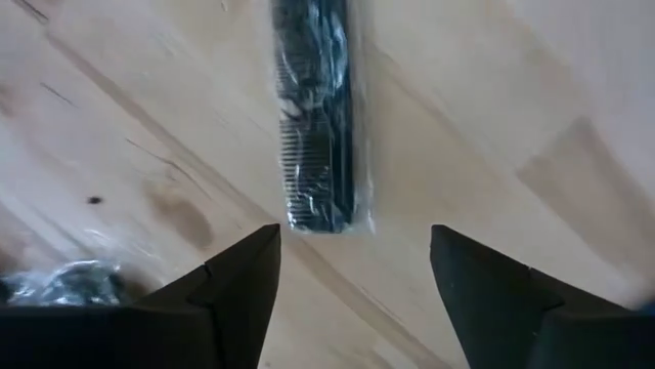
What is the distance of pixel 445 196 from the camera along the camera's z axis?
143 millimetres

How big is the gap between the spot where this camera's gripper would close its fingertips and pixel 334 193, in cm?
4.1

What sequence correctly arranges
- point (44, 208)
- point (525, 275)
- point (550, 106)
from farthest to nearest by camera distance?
point (44, 208) → point (550, 106) → point (525, 275)

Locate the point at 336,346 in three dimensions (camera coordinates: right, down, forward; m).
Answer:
(0.003, 0.081, 0.169)

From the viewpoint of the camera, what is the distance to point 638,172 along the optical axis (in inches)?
5.11

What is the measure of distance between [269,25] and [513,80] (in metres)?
0.100

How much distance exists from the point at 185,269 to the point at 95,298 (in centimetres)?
5.1

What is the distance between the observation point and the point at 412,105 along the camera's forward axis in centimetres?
13.6

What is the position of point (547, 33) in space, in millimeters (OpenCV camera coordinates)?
(81, -58, 123)

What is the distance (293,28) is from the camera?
0.134 meters

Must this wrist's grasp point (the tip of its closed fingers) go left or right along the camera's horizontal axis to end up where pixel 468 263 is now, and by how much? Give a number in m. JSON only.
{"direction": "right", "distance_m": 0.024}

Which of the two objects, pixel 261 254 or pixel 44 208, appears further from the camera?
pixel 44 208

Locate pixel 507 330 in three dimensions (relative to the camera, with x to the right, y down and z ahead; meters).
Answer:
(0.037, 0.030, 0.068)

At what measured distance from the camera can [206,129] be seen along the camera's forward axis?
0.493 ft

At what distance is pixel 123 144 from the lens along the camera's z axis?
0.517 ft

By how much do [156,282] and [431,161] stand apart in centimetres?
15.2

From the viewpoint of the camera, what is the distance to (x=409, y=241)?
0.492 feet

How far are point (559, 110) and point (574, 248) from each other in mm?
59

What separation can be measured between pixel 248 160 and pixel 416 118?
0.076 meters

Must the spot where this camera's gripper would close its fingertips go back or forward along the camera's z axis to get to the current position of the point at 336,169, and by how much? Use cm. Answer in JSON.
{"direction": "forward", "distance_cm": 3.4}

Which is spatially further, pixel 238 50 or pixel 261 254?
pixel 238 50

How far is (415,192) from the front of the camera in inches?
5.68

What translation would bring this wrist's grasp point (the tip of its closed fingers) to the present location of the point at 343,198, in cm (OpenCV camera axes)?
(-0.4, -1.5, 3.7)

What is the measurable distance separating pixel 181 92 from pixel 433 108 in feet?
0.360

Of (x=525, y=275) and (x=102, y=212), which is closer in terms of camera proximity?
(x=525, y=275)

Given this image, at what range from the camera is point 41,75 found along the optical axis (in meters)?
0.155

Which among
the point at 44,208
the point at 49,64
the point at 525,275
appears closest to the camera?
the point at 525,275
